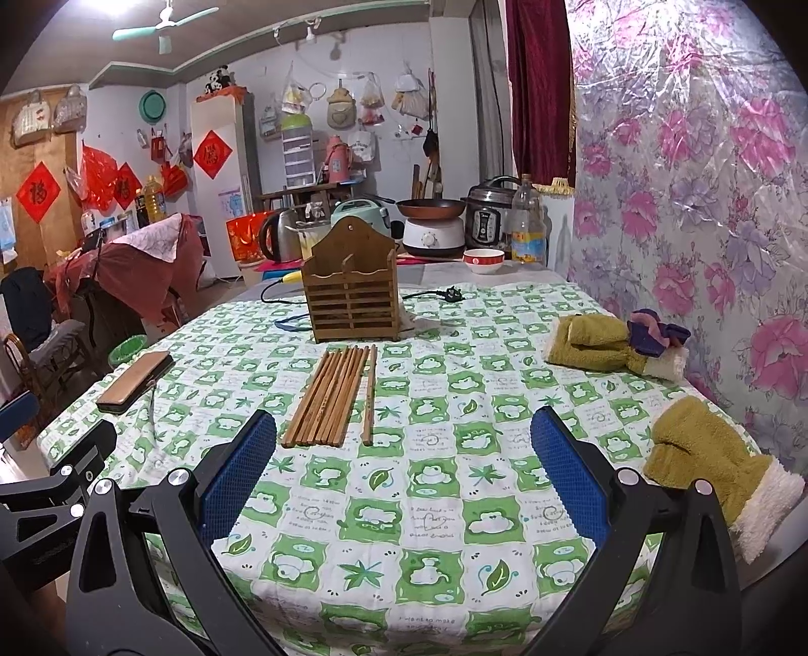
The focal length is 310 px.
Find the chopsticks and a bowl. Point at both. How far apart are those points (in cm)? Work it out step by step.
Chopsticks: at (329, 399), depth ≈ 35.5 cm
Bowl: at (484, 260), depth ≈ 83.9 cm
Offset across the image ≈ 41.0 cm
Depth offset = 83.9 − 35.5 = 48.4 cm
Distance = √(offset across the image² + depth offset²) = √(41.0² + 48.4²) = 63.4 cm
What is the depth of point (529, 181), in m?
0.81
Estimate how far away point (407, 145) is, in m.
2.29
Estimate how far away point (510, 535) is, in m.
0.18
